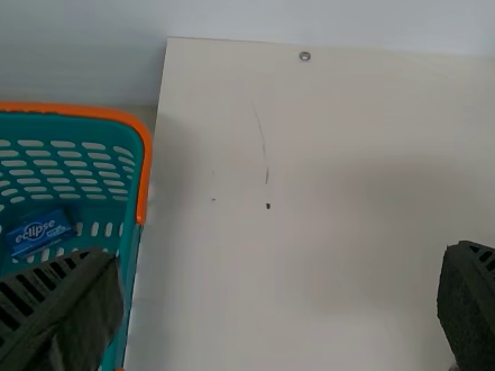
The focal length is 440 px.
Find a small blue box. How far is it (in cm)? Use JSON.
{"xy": [47, 229], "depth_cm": 55.5}
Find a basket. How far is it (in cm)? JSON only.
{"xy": [27, 160], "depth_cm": 49.6}
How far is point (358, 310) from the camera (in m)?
0.438
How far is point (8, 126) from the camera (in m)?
0.445
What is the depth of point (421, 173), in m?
0.510
